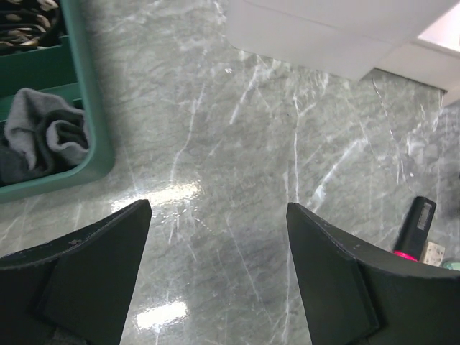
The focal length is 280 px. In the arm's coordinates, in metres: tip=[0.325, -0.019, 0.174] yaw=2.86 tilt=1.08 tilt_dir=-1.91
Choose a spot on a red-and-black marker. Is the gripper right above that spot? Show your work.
Red-and-black marker: pixel (410, 246)
Spot straight below the gripper: (208, 218)
Gap right in the picture ≈ 0.224 m
Gap up in the picture ≈ -0.028 m
Picture right, in the arm's axes = (cos(yaw), sin(yaw)) = (cos(2.86), sin(2.86)) = (-0.961, 0.278)
Picture up, in the arm's axes = (-sin(yaw), cos(yaw)) = (-0.278, -0.961)
Move = gap right * picture right + gap up * picture up = 0.224 * (-0.961, 0.278) + (-0.028) * (-0.278, -0.961) = (-0.207, 0.089) m
Target = tip + move = (0.325, -0.019) + (-0.207, 0.089) = (0.118, 0.070) m
Length of the move = sqrt((-0.207)^2 + 0.089^2) = 0.225 m
Lined up (within 0.02 m)? 0.225 >= 0.02, so no
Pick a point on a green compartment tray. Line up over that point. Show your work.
Green compartment tray: pixel (61, 70)
Spot straight below the gripper: (208, 218)
Gap right in the picture ≈ -0.156 m
Gap up in the picture ≈ 0.146 m
Picture right, in the arm's axes = (cos(yaw), sin(yaw)) = (cos(2.86), sin(2.86)) = (-0.961, 0.278)
Picture up, in the arm's axes = (-sin(yaw), cos(yaw)) = (-0.278, -0.961)
Move = gap right * picture right + gap up * picture up = -0.156 * (-0.961, 0.278) + 0.146 * (-0.278, -0.961) = (0.109, -0.184) m
Target = tip + move = (0.325, -0.019) + (0.109, -0.184) = (0.434, -0.203) m
Length of the move = sqrt(0.109^2 + (-0.184)^2) = 0.214 m
Lined up before moving (within 0.02 m)? 0.214 >= 0.02, so no
